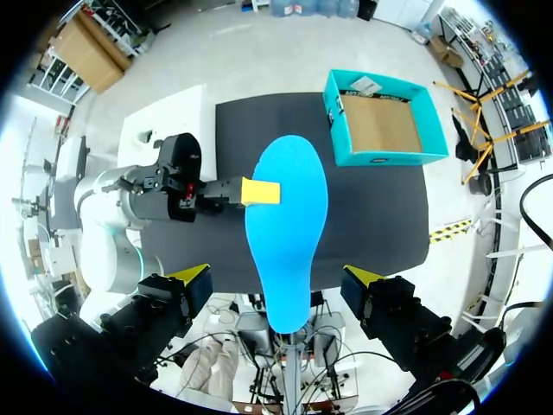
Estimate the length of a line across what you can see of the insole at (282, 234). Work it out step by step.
Real span ~ 8.0 cm
Endpoints: (247, 240), (323, 228)
Span in pixels = sqrt((323 - 247)**2 + (240 - 228)**2) = 77 px
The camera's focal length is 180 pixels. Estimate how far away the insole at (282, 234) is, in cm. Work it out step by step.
Distance from the camera = focal length * real span / span in pixels = 180 * 8.0 / 77 = 18.7 cm
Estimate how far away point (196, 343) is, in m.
1.381
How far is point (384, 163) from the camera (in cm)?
54.0
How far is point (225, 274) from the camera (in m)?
0.595
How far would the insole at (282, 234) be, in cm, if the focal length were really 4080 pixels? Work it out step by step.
Distance from the camera = focal length * real span / span in pixels = 4080 * 8.0 / 77 = 423.9 cm
